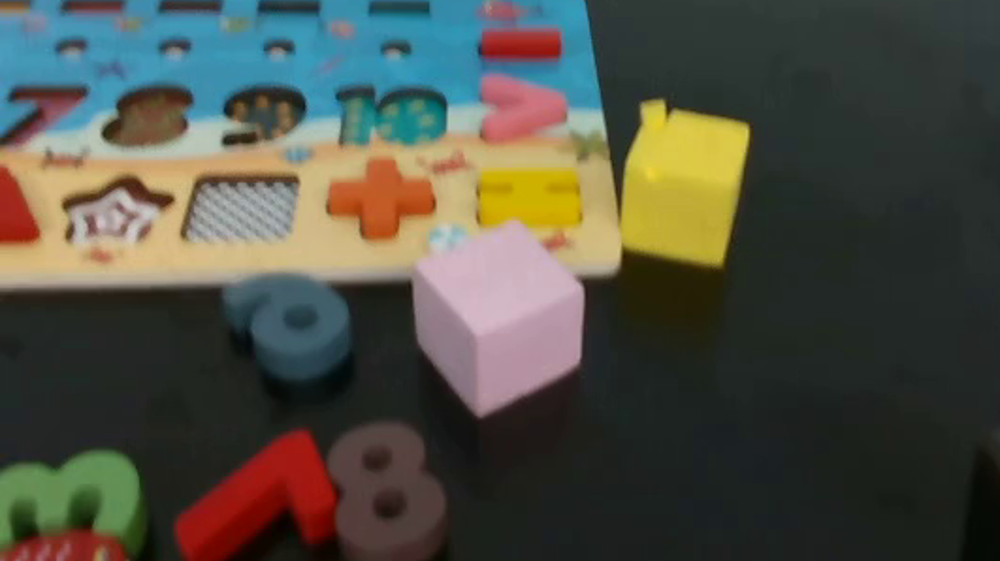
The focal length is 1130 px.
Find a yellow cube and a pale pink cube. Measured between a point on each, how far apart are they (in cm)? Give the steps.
Yellow cube: at (686, 185), depth ≈ 32.1 cm
Pale pink cube: at (500, 311), depth ≈ 27.0 cm
Gap in the image plane ≈ 5.8 cm
Depth gap = 32.1 − 27.0 = 5.1 cm
Total distance = √(gap in the image plane² + depth gap²) = √(5.8² + 5.1²) = 7.7 cm
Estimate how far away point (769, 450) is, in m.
0.277
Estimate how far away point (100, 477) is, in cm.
24.5
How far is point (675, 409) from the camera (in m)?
0.285
